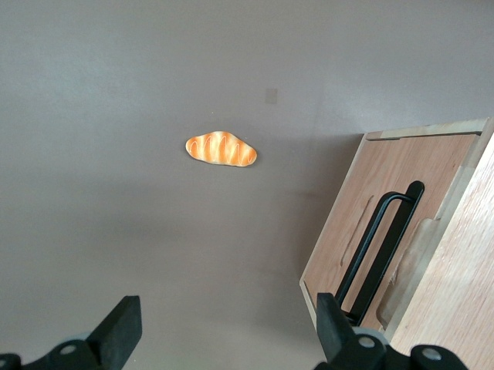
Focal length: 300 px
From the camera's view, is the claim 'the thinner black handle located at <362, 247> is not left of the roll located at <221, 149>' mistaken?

no

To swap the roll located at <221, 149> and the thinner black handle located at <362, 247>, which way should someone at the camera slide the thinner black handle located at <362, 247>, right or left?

left

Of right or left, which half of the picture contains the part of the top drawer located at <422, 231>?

right

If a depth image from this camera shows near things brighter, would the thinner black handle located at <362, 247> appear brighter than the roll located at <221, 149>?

yes

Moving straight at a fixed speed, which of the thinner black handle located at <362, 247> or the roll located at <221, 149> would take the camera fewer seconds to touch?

the thinner black handle

